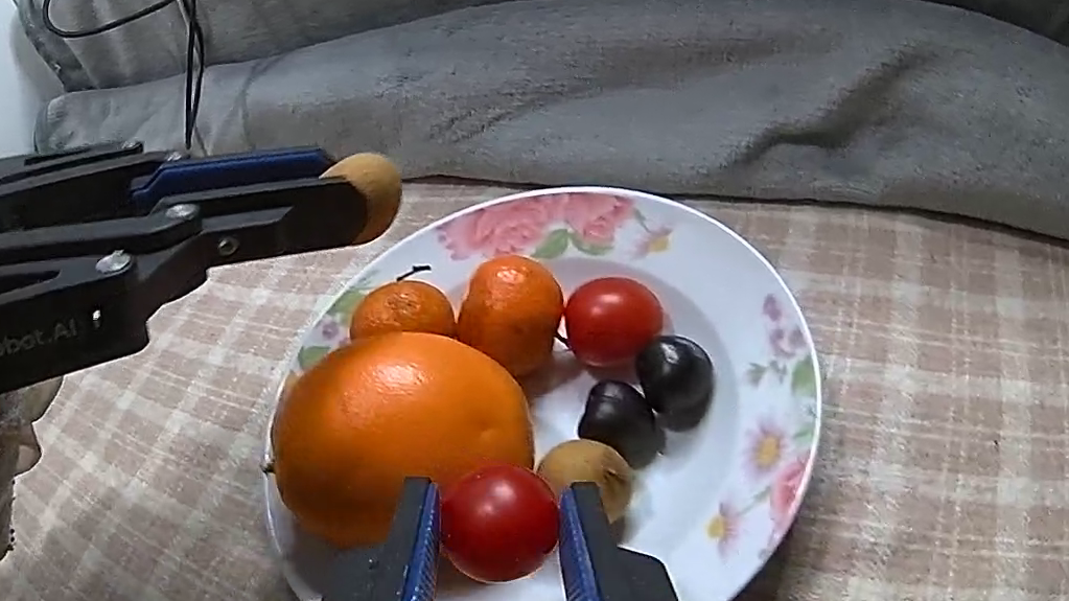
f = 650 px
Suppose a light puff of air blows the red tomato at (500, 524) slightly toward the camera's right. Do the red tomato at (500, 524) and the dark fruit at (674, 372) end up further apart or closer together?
closer together

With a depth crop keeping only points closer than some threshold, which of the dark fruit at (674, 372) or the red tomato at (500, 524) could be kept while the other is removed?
the red tomato

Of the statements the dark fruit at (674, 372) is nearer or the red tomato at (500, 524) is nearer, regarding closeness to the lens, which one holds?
the red tomato is nearer

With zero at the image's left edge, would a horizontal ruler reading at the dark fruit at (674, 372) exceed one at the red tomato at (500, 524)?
yes

